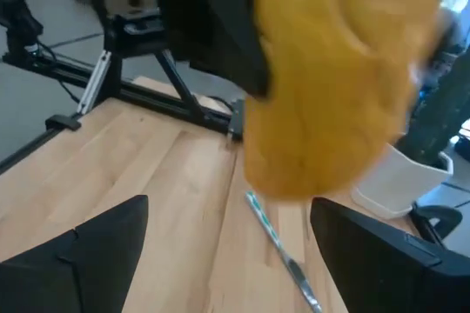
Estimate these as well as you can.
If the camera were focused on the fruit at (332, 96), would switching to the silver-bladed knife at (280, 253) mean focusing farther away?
yes
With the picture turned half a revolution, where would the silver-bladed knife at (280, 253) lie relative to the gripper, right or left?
left
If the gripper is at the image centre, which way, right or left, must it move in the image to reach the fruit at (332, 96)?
right
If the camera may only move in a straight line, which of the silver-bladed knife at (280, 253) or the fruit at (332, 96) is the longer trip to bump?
the silver-bladed knife
